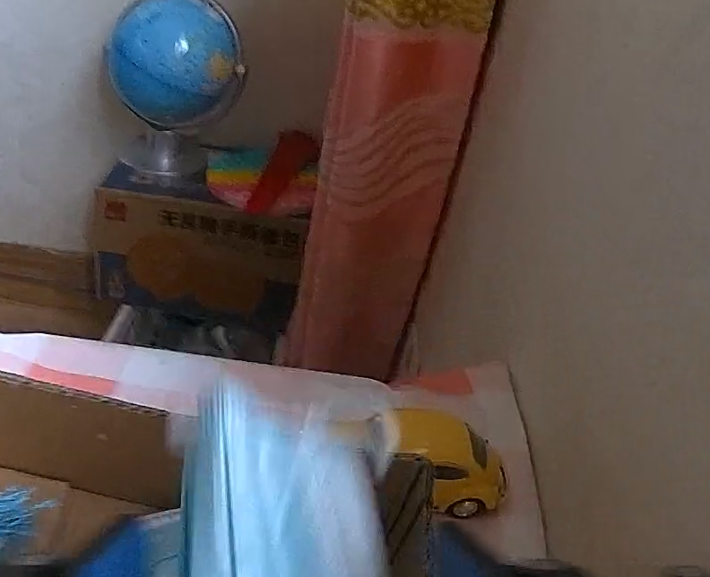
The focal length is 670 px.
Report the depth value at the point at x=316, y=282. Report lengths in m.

0.805

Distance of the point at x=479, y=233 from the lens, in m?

0.613

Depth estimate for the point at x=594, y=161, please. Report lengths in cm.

38.0

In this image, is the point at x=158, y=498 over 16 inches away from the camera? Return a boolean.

false

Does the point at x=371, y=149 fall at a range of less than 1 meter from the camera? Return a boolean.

true

